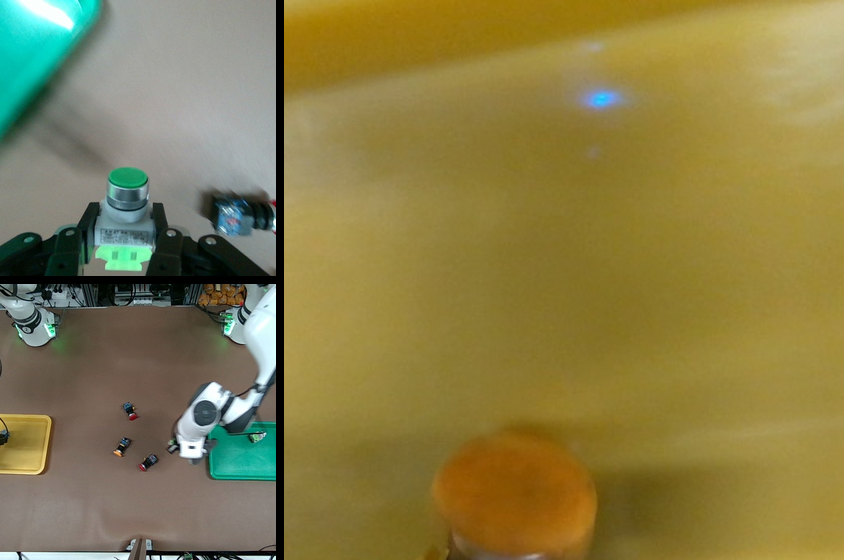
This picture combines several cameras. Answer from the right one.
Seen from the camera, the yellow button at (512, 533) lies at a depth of 14.1 centimetres.
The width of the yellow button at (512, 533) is 4.0 centimetres.
